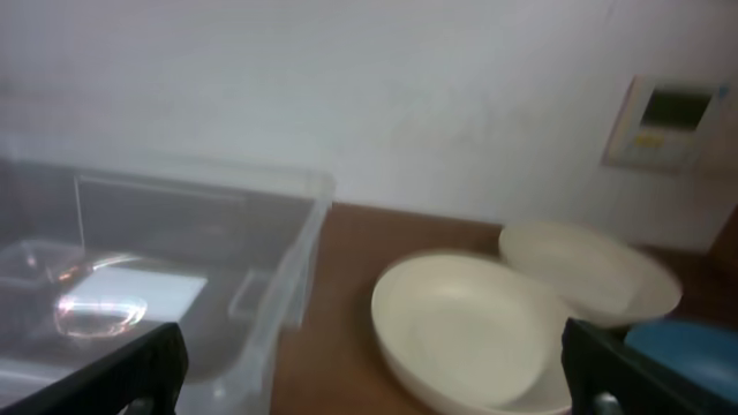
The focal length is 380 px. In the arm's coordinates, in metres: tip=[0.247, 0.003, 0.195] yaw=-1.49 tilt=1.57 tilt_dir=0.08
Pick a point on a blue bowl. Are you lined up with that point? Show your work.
Blue bowl: pixel (693, 347)
Spot straight below the gripper: below the image
Gap right in the image ≈ 0.335 m
Gap up in the image ≈ 0.199 m
Image right, in the arm's axes = (cos(yaw), sin(yaw)) = (cos(-1.49), sin(-1.49)) = (0.081, -0.997)
Image up, in the arm's axes = (-sin(yaw), cos(yaw)) = (0.997, 0.081)
Move = gap right × image right + gap up × image up = 0.335 × (0.081, -0.997) + 0.199 × (0.997, 0.081) = (0.226, -0.318) m
Target = tip + move = (0.247, 0.003) + (0.226, -0.318) = (0.473, -0.315) m
Distance to move = √(0.226² + (-0.318)²) = 0.390 m
Lined up (within 0.02 m)? 0.390 ≥ 0.02, so no
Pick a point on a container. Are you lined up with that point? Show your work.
Container: pixel (152, 240)
Spot straight below the gripper: below the image
Gap right in the image ≈ -0.231 m
Gap up in the image ≈ 0.305 m
Image right, in the arm's axes = (cos(yaw), sin(yaw)) = (cos(-1.49), sin(-1.49)) = (0.081, -0.997)
Image up, in the arm's axes = (-sin(yaw), cos(yaw)) = (0.997, 0.081)
Move = gap right × image right + gap up × image up = -0.231 × (0.081, -0.997) + 0.305 × (0.997, 0.081) = (0.285, 0.255) m
Target = tip + move = (0.247, 0.003) + (0.285, 0.255) = (0.532, 0.258) m
Distance to move = √(0.285² + 0.255²) = 0.382 m
Lined up (within 0.02 m)? 0.382 ≥ 0.02, so no
